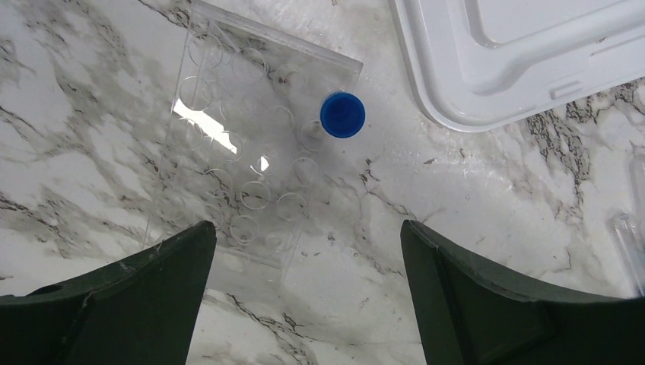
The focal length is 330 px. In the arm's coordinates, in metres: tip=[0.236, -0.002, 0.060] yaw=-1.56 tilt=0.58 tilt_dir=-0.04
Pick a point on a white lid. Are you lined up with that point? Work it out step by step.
White lid: pixel (506, 57)
Going straight down, the gripper lands at: (309, 194)
Error right in the image ≈ 0.099 m
Error up in the image ≈ 0.076 m
Image right, in the arm's axes = (cos(yaw), sin(yaw)) = (cos(-1.56), sin(-1.56)) = (0.011, -1.000)
Image up, in the arm's axes = (-sin(yaw), cos(yaw)) = (1.000, 0.011)
Move = error right × image right + error up × image up = 0.099 × (0.011, -1.000) + 0.076 × (1.000, 0.011) = (0.077, -0.098) m
New position = tip + move = (0.236, -0.002) + (0.077, -0.098) = (0.313, -0.100) m
Distance to move = √(0.077² + (-0.098)²) = 0.125 m
Lined up (within 0.02 m)? 0.125 ≥ 0.02, so no
